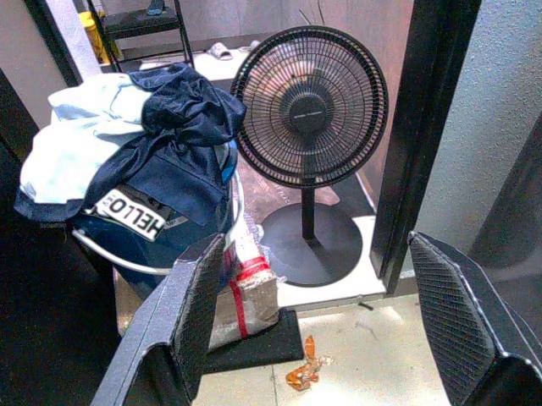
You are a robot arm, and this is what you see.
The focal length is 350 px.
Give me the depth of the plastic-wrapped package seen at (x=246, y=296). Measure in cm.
74.5cm
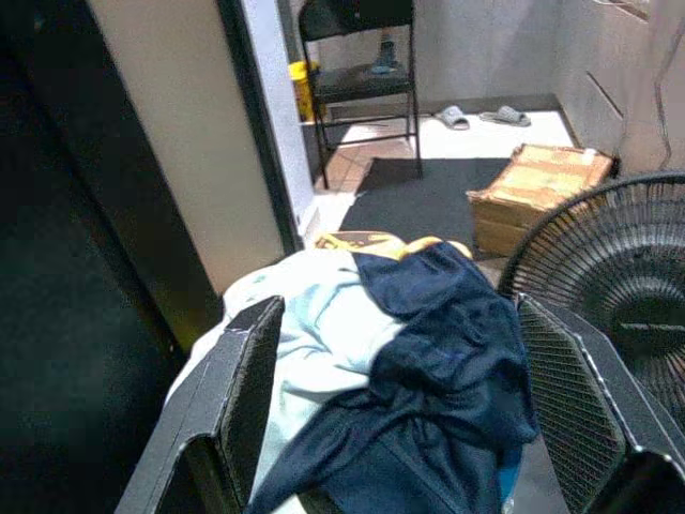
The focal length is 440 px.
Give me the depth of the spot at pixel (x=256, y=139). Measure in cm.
113.9cm
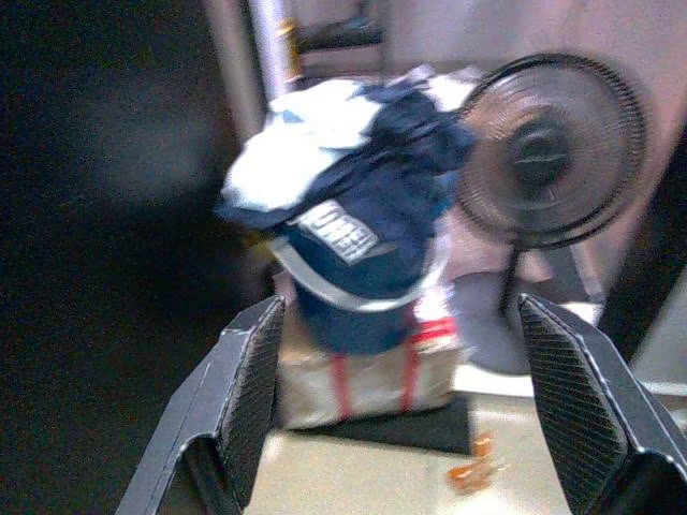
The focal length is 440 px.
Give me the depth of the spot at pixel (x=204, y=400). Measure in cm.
7.5cm
